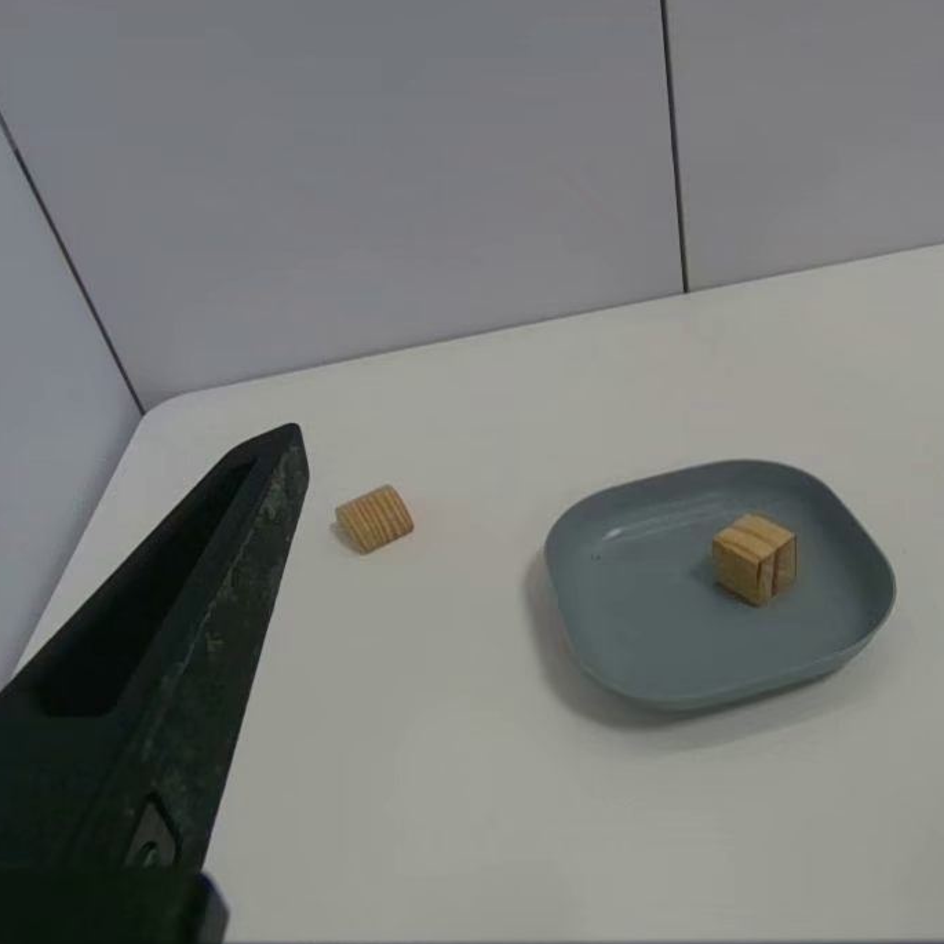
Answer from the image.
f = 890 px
Operator: Mirror the photo across its vertical centre line. From the small light-wood cube located at (751, 546), which way is the wooden cube located at (376, 516) now, left or right?
Robot: right
Operator: Would sliding the wooden cube located at (376, 516) rightward in the image start closing the horizontal gap to the small light-wood cube located at (751, 546)?
Robot: yes
